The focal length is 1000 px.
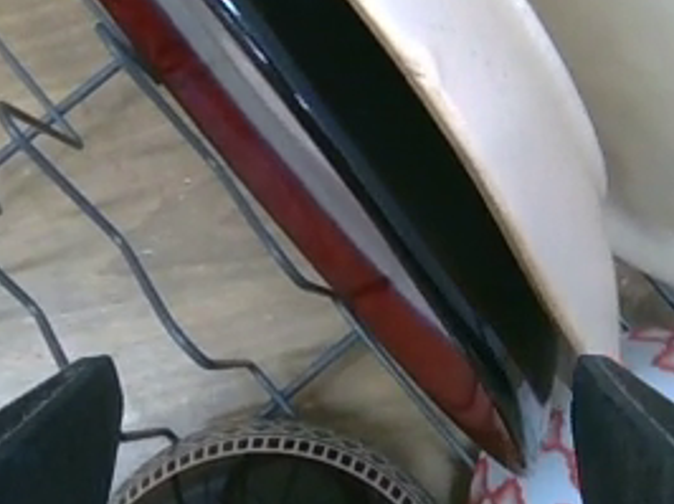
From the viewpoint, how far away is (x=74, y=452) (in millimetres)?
131

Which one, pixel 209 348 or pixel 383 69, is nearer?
pixel 383 69

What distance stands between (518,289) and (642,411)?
37mm

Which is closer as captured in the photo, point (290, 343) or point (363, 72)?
point (363, 72)

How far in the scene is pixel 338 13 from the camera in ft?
0.400

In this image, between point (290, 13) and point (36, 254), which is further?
point (36, 254)

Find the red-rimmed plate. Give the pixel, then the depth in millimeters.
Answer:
(350, 18), 122 millimeters

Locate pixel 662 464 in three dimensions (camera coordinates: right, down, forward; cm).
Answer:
(3.4, 2.2, 10.1)

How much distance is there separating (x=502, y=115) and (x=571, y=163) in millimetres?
27

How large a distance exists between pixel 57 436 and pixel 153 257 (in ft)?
0.643

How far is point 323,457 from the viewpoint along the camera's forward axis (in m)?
0.256

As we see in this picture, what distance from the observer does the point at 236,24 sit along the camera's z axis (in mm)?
115

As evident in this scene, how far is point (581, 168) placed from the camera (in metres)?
0.162

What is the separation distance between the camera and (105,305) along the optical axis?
12.46 inches

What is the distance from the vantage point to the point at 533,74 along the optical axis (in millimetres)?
147

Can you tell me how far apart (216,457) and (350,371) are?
0.221 feet

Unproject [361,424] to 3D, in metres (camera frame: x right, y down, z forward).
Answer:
(0.008, 0.053, 0.308)

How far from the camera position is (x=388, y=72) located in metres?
0.126
